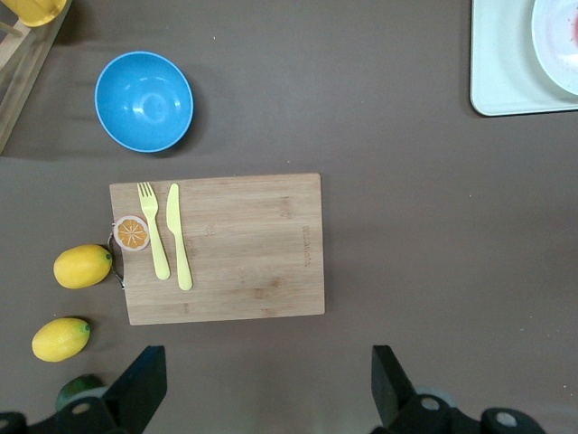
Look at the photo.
Operator: If the orange @ x=131, y=230 and the blue bowl @ x=143, y=95 were each packed in a box cut exactly to size, which box would the blue bowl @ x=143, y=95 go into, the smaller box or the bigger box?
Robot: the bigger box
Operator: Shooting from very close at one fixed distance, which of the cutting board @ x=254, y=230 or the orange @ x=131, y=230 would need fewer photos stitched together to cover all of it?
Robot: the orange
